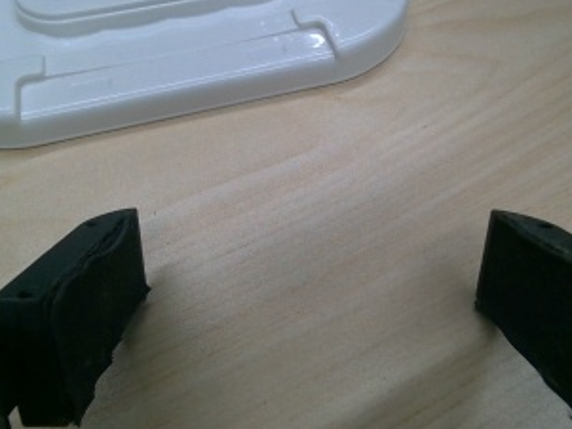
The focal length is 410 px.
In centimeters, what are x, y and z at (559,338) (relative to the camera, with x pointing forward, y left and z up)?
(6.8, -4.4, -2.0)

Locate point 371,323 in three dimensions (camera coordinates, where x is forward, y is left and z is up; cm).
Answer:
(10.0, -2.1, -2.6)

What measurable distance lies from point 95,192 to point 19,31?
0.069m

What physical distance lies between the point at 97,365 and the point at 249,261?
45mm

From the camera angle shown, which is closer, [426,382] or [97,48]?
[426,382]

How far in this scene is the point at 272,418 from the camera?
3.53 inches

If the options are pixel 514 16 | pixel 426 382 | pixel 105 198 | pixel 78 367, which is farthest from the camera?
pixel 514 16

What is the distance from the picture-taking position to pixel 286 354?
96 millimetres

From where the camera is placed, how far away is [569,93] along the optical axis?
5.34 inches

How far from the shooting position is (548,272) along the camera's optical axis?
0.227ft

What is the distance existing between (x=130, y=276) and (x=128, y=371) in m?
0.025

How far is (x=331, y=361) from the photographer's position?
9.5cm

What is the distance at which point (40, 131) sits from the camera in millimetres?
118

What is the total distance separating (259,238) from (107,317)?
0.148 ft

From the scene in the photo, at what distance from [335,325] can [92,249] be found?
0.188ft

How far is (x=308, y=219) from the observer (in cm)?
11.2

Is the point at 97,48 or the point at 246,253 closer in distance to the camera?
the point at 246,253

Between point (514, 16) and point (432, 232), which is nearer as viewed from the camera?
point (432, 232)

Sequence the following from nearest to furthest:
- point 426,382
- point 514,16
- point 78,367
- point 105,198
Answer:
point 78,367 < point 426,382 < point 105,198 < point 514,16

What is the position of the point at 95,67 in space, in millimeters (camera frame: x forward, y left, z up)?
(124, 58, 45)

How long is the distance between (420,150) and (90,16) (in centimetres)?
11.5

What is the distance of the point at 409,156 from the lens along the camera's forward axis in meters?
0.123

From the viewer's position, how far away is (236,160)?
0.396 ft
